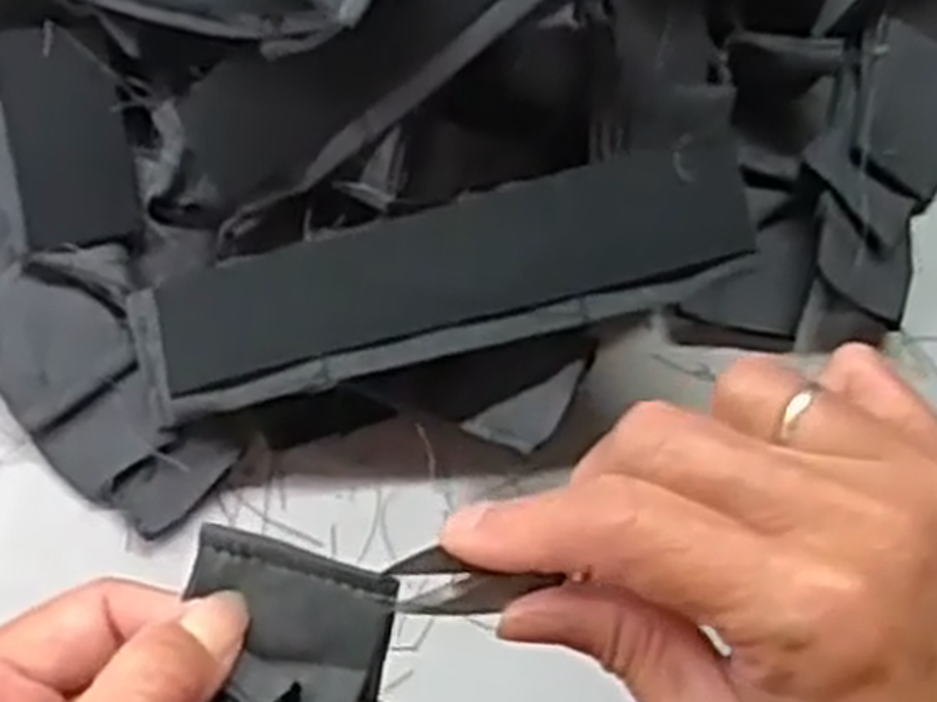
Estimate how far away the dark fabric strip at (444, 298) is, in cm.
40.0
